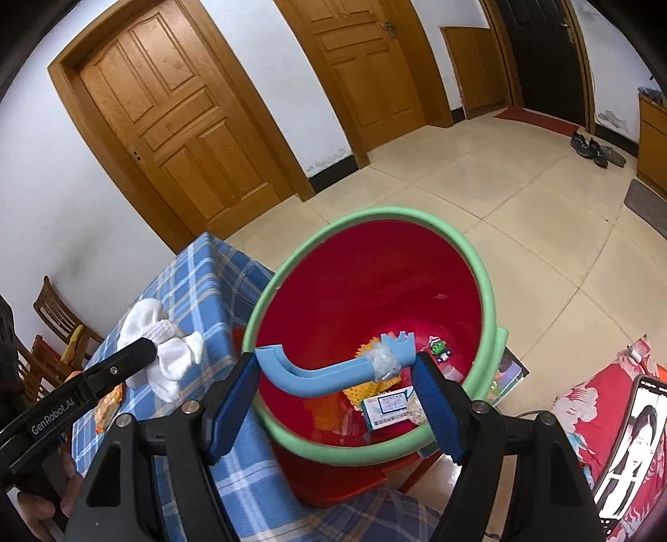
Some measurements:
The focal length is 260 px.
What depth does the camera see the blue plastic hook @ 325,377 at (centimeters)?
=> 11.1 cm.
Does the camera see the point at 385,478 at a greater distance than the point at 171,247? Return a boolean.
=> False
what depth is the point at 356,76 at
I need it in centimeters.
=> 135.2 cm.
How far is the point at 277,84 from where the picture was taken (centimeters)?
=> 108.1 cm.
